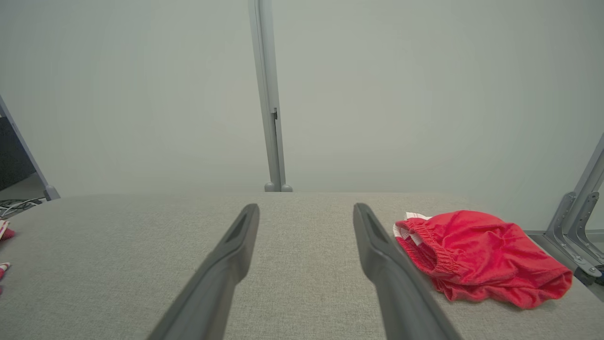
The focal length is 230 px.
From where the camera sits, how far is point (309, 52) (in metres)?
0.635

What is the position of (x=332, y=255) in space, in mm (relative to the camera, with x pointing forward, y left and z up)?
(319, -42, -91)

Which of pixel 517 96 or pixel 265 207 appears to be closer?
pixel 265 207

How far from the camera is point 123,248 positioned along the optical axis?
1.147ft

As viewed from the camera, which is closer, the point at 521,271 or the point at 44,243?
the point at 521,271

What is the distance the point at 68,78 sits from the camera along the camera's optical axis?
2.424 ft

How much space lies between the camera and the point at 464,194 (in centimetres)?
77.5

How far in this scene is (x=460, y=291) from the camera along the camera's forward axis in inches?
9.54

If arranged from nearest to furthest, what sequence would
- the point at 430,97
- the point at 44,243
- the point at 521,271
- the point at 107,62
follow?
the point at 521,271 < the point at 44,243 < the point at 430,97 < the point at 107,62

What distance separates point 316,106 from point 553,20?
631 mm

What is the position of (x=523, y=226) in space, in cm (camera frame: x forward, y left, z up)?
(80.1, -79.1, -13.5)

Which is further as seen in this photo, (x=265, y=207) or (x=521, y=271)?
(x=265, y=207)

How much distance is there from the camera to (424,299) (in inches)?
2.45

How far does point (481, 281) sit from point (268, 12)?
726mm

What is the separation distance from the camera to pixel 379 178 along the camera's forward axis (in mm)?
787

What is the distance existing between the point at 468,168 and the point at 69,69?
1.335 m

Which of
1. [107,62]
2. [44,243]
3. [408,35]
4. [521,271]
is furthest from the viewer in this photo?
[107,62]

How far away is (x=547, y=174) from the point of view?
706 mm

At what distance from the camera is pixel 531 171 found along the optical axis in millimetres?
709

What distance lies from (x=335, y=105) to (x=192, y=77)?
44.8 centimetres

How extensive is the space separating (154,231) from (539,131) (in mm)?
1010

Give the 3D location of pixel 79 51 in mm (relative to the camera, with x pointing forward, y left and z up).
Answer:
(698, 698, 434)

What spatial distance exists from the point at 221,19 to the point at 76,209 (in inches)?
23.44
